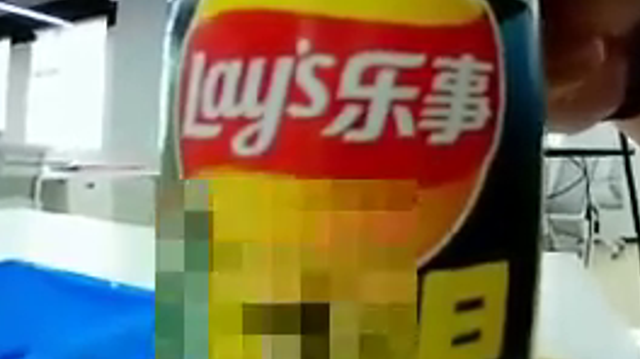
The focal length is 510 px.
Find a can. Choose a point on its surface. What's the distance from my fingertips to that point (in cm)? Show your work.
Where the fingertips would meet: at (344, 321), depth ≈ 12.4 cm
Can: at (347, 190), depth ≈ 6.5 cm
Forward = object depth - fingertip depth = 6.5 - 12.4 = -5.9 cm
Right of the fingertips ≈ 0.2 cm
Down from the fingertips ≈ -4.2 cm
Total distance = √(forward² + right² + down²) = √((-5.9)² + 0.2² + (-4.2)²) = 7.2 cm
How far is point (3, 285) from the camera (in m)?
0.278
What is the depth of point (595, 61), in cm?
16.7
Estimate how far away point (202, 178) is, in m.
0.068
